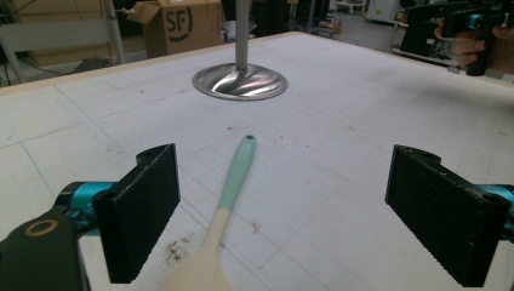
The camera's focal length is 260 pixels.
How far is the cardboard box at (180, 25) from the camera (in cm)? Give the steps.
Real span ≈ 57.2 cm
Edge pixels: (143, 30), (220, 21)
Span in pixels = √((220 - 143)² + (30 - 21)²) = 78 px
Distance = focal length × real span / span in pixels = 260 × 57.2 / 78 = 190.7 cm
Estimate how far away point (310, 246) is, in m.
0.181
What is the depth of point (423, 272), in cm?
17.1
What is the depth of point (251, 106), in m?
0.352
